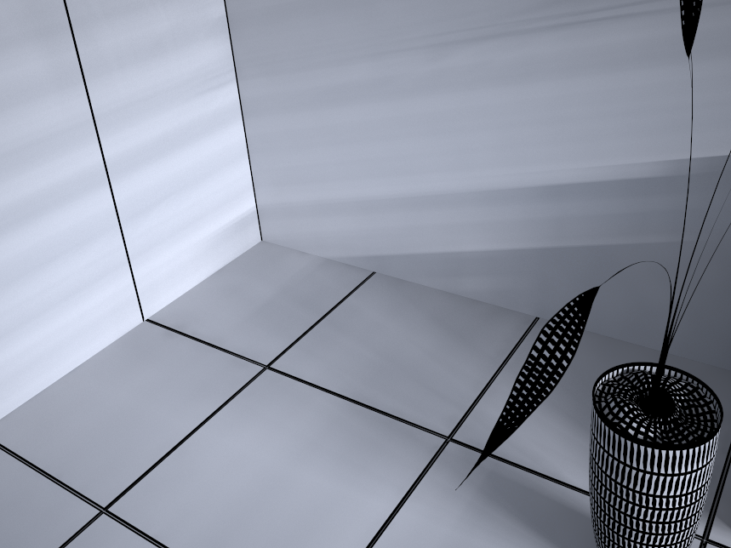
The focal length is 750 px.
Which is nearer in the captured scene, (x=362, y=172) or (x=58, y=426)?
(x=58, y=426)

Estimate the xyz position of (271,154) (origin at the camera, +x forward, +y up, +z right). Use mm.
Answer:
(2669, 430, -340)

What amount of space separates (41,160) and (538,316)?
5.02ft

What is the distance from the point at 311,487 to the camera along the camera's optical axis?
1849 millimetres

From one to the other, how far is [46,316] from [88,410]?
0.99 ft

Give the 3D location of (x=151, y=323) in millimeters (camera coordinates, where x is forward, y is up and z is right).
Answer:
(2491, -162, -704)

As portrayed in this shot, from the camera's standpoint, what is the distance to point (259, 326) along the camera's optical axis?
2431mm

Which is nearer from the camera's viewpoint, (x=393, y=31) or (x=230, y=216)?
(x=393, y=31)

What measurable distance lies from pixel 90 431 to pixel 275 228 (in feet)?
3.48

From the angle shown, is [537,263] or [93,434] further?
[537,263]

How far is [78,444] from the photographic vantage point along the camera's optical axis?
2031 millimetres

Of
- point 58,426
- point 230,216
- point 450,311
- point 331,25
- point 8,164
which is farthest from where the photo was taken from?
point 230,216

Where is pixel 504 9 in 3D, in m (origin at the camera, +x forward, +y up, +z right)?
(1.93, 0.70, 0.37)

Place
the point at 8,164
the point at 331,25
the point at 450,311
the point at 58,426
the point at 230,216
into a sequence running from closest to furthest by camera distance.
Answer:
the point at 8,164 → the point at 58,426 → the point at 331,25 → the point at 450,311 → the point at 230,216

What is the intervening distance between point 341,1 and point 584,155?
848 mm

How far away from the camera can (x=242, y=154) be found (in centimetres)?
271

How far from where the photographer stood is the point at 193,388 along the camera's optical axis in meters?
2.19

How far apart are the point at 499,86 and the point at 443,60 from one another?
0.60ft

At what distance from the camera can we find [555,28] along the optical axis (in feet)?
6.17

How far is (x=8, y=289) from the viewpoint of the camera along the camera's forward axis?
6.73 ft

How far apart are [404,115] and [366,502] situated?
1.12 m

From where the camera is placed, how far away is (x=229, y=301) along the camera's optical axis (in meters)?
2.57

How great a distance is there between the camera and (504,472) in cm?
184
